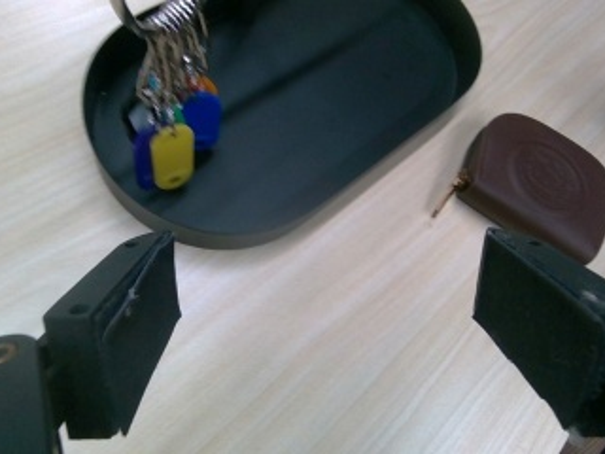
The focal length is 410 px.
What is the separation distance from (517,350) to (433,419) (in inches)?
6.73

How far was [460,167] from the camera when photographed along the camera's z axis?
0.995 feet

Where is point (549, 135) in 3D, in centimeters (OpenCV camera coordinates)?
(17.9, -6.7, 30.3)

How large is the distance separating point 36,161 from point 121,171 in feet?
0.14

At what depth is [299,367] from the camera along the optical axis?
0.22 m

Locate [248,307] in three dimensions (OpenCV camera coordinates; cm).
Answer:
(-3.0, 4.4, 22.4)

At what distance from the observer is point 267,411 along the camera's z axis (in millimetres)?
209

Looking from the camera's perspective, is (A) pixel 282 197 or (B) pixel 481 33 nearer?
(A) pixel 282 197

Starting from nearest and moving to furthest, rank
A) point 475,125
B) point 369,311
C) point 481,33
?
point 369,311 < point 475,125 < point 481,33

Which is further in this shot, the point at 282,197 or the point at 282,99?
the point at 282,99

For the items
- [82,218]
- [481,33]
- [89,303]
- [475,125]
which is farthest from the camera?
[481,33]

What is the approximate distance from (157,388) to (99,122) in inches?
5.98

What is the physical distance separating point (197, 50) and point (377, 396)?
19.8 cm

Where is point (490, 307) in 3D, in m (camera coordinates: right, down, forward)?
(0.043, 0.019, 0.096)

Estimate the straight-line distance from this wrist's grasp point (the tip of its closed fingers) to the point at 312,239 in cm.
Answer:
13.5

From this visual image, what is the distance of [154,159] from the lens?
20.2 centimetres

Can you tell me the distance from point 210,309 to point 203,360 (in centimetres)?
2.6

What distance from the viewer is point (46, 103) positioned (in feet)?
0.75

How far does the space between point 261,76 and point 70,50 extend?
0.12 m

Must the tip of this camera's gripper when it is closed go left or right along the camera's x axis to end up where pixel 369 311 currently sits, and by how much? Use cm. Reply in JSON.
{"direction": "right", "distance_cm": 3.4}

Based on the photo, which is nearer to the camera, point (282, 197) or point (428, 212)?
point (282, 197)

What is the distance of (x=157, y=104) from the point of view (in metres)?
0.18

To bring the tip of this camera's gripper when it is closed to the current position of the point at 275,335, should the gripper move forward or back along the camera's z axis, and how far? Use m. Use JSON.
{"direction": "forward", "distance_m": 0.109}

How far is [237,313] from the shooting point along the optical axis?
221mm

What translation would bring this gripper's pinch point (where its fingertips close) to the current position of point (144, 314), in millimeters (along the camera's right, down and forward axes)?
(-37, 10, -34)

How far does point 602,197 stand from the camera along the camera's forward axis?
29.2cm

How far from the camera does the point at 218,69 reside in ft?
0.88
